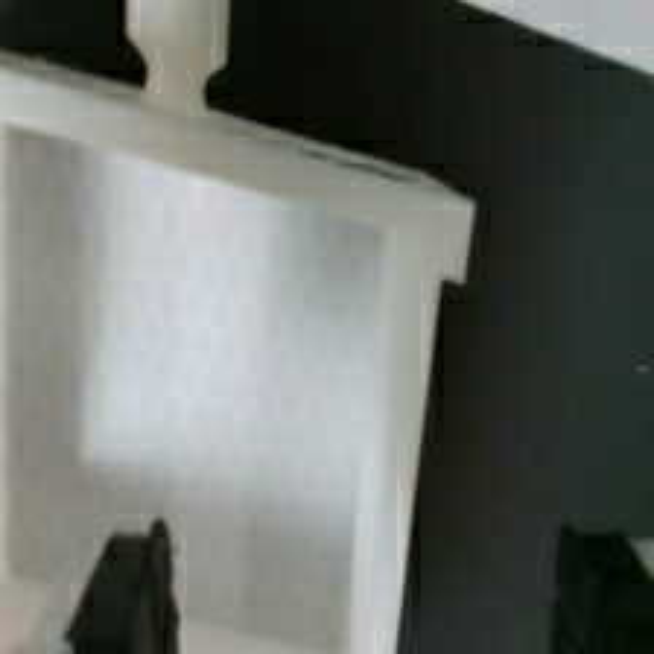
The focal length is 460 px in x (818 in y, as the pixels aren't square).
From this vantage point, how far off is pixel [264, 176] (centimetres)? A rough figure will do.
about 8 cm
Find the depth of pixel [454, 576]. I need it in centimetres. A rough figure will do.
about 14 cm
How far does the camera sit from pixel [550, 310] (centimetres)? A rough figure will do.
about 13 cm
At what distance from the camera does pixel [477, 270] appear (centimetres)? A rough figure will do.
about 12 cm
